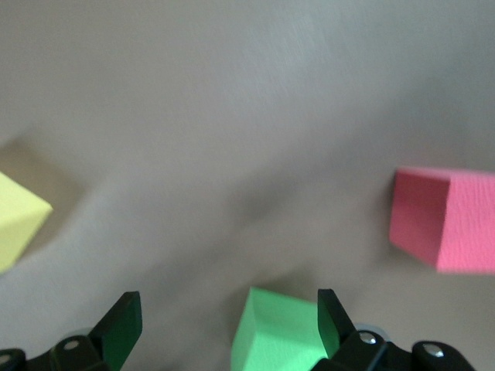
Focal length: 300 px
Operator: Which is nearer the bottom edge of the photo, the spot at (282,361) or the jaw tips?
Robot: the spot at (282,361)
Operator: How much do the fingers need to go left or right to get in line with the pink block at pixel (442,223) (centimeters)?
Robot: 13.1 cm to the right
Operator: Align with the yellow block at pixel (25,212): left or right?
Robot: left
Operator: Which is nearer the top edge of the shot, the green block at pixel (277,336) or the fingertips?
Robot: the fingertips
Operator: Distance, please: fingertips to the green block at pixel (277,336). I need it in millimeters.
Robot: approximately 57 mm
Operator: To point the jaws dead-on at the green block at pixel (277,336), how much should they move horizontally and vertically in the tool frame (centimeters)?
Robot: 2.9 cm to the right and 4.2 cm down
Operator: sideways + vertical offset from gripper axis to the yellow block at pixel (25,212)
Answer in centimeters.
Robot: 13.9 cm to the left and 3.8 cm up
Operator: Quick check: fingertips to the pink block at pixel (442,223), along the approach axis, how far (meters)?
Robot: approximately 0.023 m
